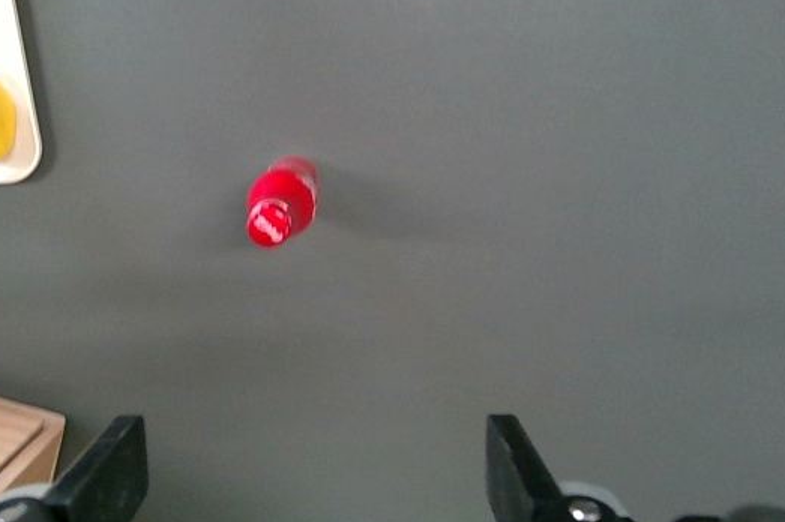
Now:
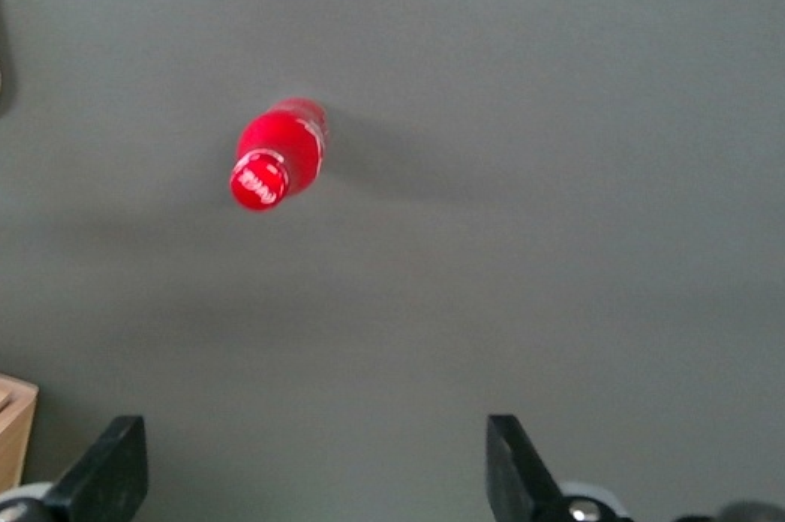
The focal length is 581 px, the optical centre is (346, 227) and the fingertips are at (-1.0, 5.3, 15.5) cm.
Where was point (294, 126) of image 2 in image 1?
[293, 180]
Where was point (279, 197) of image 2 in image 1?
[285, 236]
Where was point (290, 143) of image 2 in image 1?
[291, 193]
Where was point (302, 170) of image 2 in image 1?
[301, 215]
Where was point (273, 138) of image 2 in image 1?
[278, 190]
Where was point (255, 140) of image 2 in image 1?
[263, 191]
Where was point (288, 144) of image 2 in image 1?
[290, 194]
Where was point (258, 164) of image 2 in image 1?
[268, 210]
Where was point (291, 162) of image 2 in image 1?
[293, 209]
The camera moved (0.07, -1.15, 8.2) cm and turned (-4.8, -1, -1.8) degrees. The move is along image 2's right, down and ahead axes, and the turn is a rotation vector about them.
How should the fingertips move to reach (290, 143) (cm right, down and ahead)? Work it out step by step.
In image 1: (291, 193)
Lens distortion: small
With the camera's turn undone = (291, 193) rotated by (4.8, 1, 1.8) degrees = (303, 142)
Disparity in x = 303 - 290 = 13 px
Pixels from centre = 303 - 346 = -43 px
Depth = (focal length · move right - pixels from centre · move ahead) / disparity = (581 · 0.07 - (-43) · 8.2) / 13 = (40.67 - (-352.6)) / 13 = 393.27 / 13 = 30.3 cm
Right of the camera = (x - centre x) · depth / focal length = (290 - 346) · 30.3 / 581 = -2.9 cm
Down from the camera = (y - centre y) · depth / focal length = (143 - 227) · 30.3 / 581 = -4.4 cm
Offset = (right, down, depth) - fingertips = (-2.9, -4.4, 30.3) - (-1.0, 5.3, 15.5) = (-1.9, -9.7, 14.8) cm
Would the fingertips close on that exact spot? no
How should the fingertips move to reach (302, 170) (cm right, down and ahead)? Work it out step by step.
In image 1: (301, 215)
Lens distortion: small
With the camera's turn undone = (301, 215) rotated by (4.8, 1, 1.8) degrees = (312, 165)
Disparity in x = 312 - 302 = 10 px
Pixels from centre = 312 - 346 = -34 px
Depth = (focal length · move right - pixels from centre · move ahead) / disparity = (581 · 0.07 - (-34) · 8.2) / 10 = (40.67 - (-278.8)) / 10 = 319.47 / 10 = 31.9 cm
Right of the camera = (x - centre x) · depth / focal length = (302 - 346) · 31.9 / 581 = -2.4 cm
Down from the camera = (y - centre y) · depth / focal length = (170 - 227) · 31.9 / 581 = -3.1 cm
Offset = (right, down, depth) - fingertips = (-2.4, -3.1, 31.9) - (-1.0, 5.3, 15.5) = (-1.4, -8.4, 16.4) cm
Would the fingertips close on that exact spot? no
